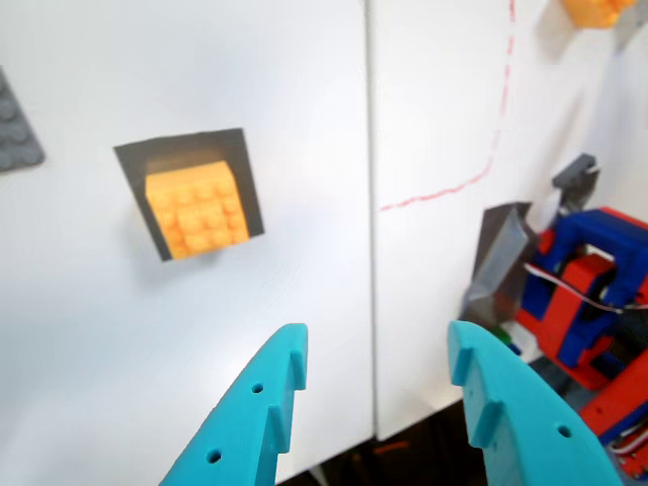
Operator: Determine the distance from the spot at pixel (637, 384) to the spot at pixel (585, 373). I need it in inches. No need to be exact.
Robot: 2 in
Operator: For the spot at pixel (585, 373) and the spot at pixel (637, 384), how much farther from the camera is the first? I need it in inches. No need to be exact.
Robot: 2 in
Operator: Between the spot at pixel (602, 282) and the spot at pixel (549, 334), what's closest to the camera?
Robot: the spot at pixel (602, 282)
